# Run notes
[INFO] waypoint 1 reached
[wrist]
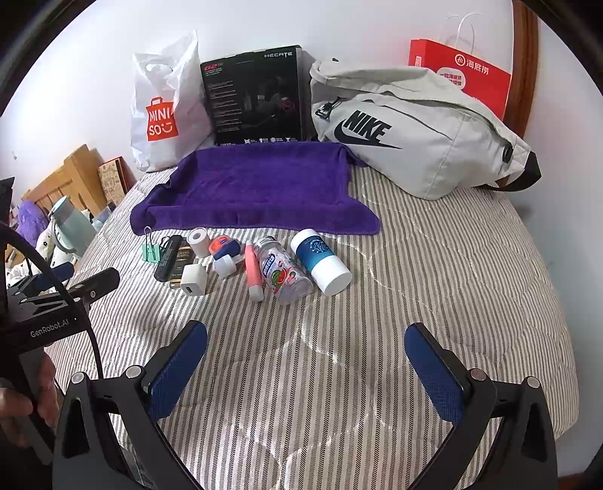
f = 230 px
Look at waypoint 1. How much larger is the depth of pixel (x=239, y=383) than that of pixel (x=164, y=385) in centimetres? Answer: approx. 12.5 cm
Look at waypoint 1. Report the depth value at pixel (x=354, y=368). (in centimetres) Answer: approx. 19.4 cm
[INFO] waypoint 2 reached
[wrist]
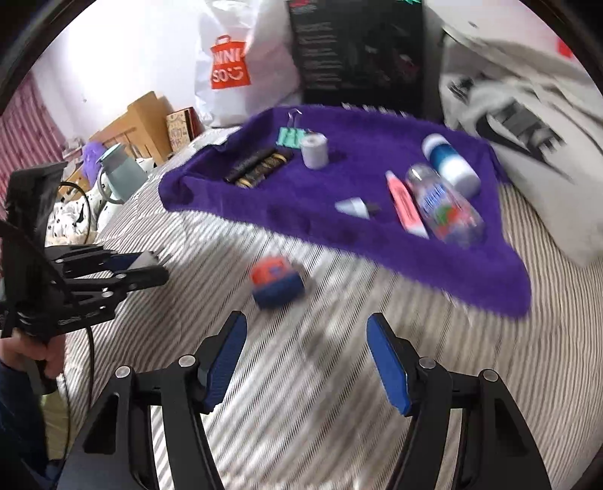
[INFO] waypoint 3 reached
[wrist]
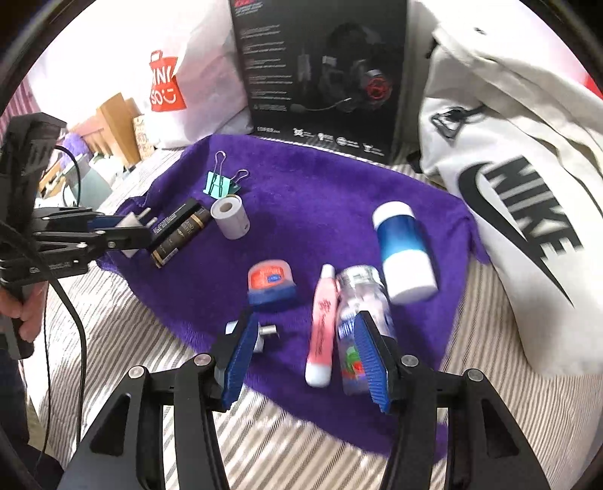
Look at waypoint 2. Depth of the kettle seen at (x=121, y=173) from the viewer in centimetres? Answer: approx. 47.9 cm
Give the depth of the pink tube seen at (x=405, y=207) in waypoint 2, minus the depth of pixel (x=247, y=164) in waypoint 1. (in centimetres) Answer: -25.3 cm
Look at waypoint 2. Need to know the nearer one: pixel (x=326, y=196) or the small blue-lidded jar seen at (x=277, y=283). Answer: the small blue-lidded jar seen at (x=277, y=283)
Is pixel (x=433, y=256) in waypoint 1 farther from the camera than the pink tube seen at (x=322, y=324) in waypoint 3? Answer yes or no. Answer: yes
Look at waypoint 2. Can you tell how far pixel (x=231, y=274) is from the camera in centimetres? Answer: approx. 18.9 cm
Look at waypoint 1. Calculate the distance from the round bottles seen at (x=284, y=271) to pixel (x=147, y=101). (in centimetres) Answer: approx. 50.2 cm
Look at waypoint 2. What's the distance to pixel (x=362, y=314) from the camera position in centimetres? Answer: approx. 15.1 cm
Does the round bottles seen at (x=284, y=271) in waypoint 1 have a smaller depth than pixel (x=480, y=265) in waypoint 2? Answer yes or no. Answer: no
